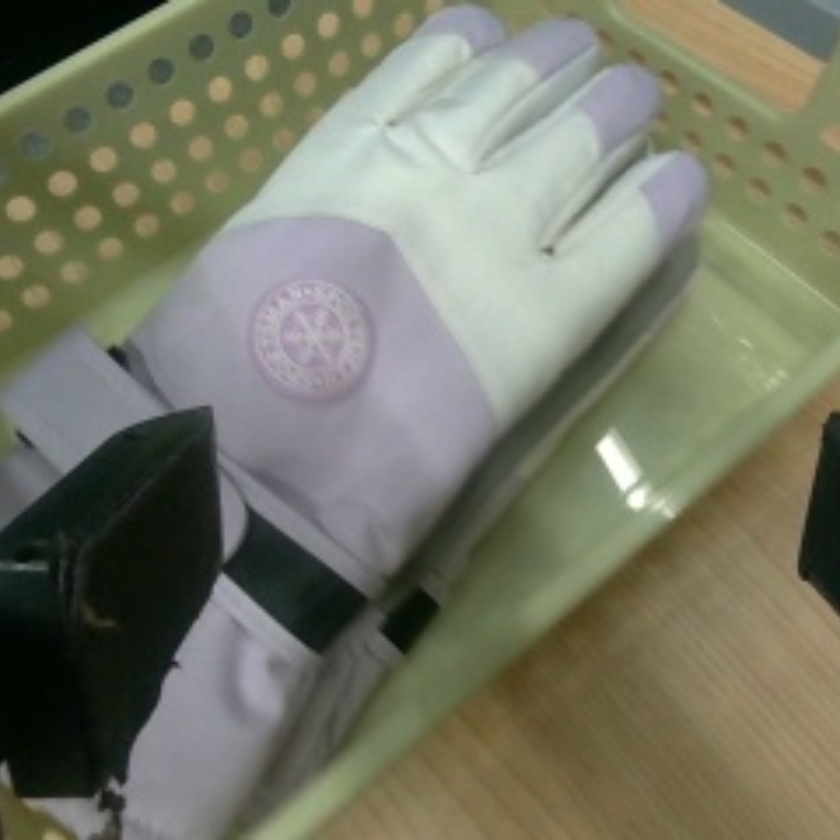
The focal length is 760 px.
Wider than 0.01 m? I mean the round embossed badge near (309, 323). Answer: Yes
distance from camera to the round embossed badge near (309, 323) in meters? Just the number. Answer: 0.183
